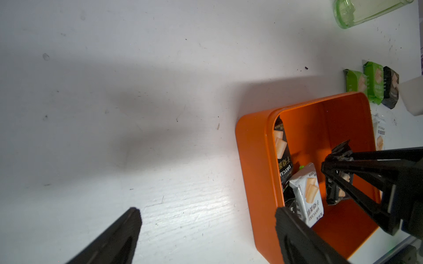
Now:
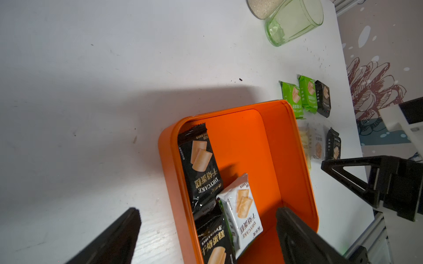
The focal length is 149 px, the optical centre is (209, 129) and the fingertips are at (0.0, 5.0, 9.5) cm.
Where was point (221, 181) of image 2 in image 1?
[292, 168]
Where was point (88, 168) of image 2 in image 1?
[186, 149]
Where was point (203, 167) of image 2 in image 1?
[280, 155]
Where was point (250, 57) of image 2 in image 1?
[317, 43]
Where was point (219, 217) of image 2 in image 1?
[293, 200]
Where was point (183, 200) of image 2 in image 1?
[275, 183]
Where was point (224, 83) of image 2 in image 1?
[291, 72]
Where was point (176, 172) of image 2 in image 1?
[270, 158]
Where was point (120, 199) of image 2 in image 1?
[208, 176]
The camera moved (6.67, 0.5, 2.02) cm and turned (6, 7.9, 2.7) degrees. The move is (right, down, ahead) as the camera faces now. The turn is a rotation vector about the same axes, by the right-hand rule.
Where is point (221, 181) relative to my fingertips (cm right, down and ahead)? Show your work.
Match in image 1: (292, 168)
Lens distortion: small
Corrected for the turn = (292, 168) rotated by (-6, -7.9, -2.7) degrees = (271, 179)
Disparity in x = 271 - 221 = 50 px
Pixels from centre = 271 - 209 = 62 px
Depth = (focal length * move right - pixels from centre * move ahead) / disparity = (149 * 6.67 - 62 * 2.02) / 50 = (993.83 - 125.24) / 50 = 868.59 / 50 = 17.4 cm
Right of the camera ~ 1.4 cm
Down from the camera ~ 5.7 cm
Offset = (right, down, depth) - fingertips = (1.4, 5.7, 17.4) - (0.0, 5.0, 9.5) = (1.4, 0.7, 7.9) cm
Is that point where the fingertips would close? no
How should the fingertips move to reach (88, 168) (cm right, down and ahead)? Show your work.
Match in image 1: (186, 149)
Lens distortion: small
Corrected for the turn = (186, 149) rotated by (-6, -7.9, -2.7) degrees = (165, 168)
Disparity in x = 165 - 88 = 77 px
Pixels from centre = 165 - 209 = -44 px
Depth = (focal length * move right - pixels from centre * move ahead) / disparity = (149 * 6.67 - (-44) * 2.02) / 77 = (993.83 - (-88.88)) / 77 = 1082.71 / 77 = 14.1 cm
Right of the camera ~ -11.5 cm
Down from the camera ~ 3.5 cm
Offset = (right, down, depth) - fingertips = (-11.5, 3.5, 14.1) - (0.0, 5.0, 9.5) = (-11.5, -1.5, 4.6) cm
Is that point where the fingertips would close? no
